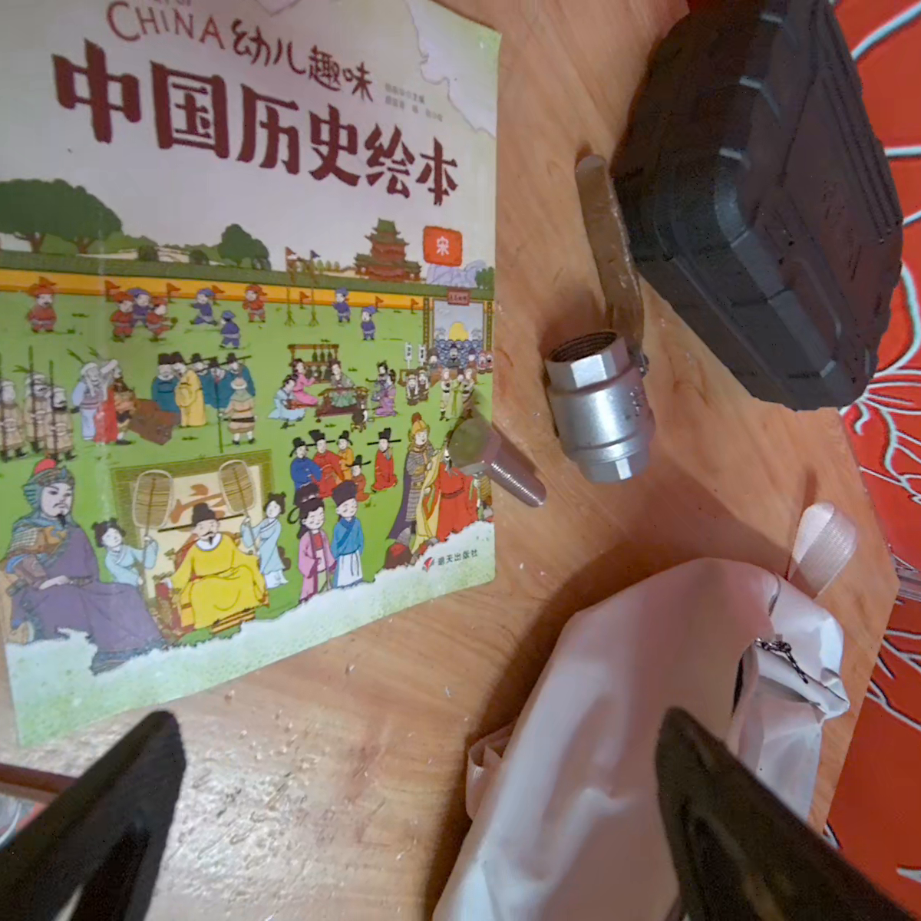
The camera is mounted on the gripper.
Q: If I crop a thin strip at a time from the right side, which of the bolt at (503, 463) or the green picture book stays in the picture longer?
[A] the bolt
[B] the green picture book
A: [B]
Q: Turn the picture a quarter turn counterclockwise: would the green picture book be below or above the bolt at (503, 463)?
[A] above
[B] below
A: [B]
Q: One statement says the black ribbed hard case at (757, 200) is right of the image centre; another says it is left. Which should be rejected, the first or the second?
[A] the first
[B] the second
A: [B]
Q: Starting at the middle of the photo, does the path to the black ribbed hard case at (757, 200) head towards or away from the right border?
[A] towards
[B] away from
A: [A]
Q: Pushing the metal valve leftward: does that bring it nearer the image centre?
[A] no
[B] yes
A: [B]
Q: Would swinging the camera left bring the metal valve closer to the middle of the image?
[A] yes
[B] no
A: [B]
